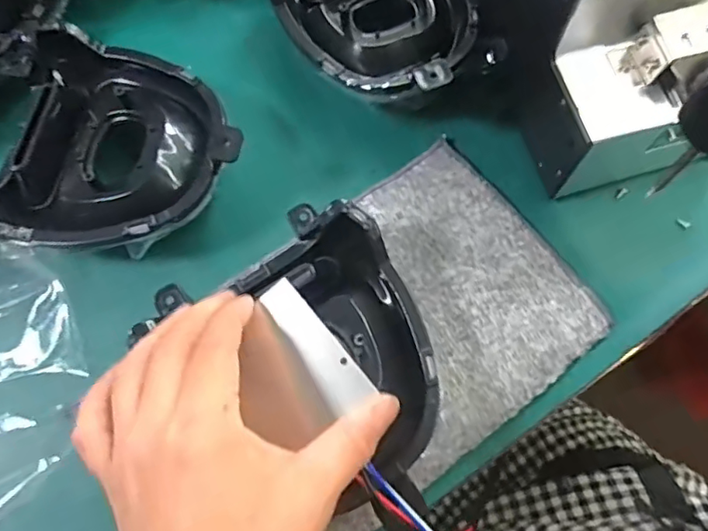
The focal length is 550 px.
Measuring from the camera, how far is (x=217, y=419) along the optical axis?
204 mm

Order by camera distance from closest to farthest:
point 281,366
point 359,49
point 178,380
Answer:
1. point 178,380
2. point 281,366
3. point 359,49

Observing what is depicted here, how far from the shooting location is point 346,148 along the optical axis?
0.364m

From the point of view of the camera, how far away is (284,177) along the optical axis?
0.362 meters

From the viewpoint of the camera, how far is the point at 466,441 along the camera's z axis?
11.75 inches

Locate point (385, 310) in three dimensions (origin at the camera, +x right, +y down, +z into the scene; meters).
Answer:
(0.018, 0.024, 0.300)

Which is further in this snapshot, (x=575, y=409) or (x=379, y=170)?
(x=575, y=409)

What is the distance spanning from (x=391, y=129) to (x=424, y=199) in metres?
0.056

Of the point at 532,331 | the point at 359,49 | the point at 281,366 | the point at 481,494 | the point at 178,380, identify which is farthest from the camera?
the point at 481,494

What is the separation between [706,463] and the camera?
1120mm

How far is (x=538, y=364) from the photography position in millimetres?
310

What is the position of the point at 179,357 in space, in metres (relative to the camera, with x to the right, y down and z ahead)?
(-0.069, 0.036, 0.232)

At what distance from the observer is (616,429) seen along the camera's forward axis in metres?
0.515

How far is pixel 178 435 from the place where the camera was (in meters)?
0.198

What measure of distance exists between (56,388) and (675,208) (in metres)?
0.384

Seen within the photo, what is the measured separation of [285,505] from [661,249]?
0.889 ft

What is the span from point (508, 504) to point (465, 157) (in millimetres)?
297

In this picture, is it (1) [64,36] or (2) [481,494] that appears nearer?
(1) [64,36]

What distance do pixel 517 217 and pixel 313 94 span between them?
6.37 inches

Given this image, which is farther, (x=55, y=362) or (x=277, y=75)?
(x=277, y=75)

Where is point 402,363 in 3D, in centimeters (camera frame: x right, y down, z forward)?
(2.6, 5.0, 28.6)

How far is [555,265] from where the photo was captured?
0.326 metres

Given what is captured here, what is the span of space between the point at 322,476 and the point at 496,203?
7.82 inches
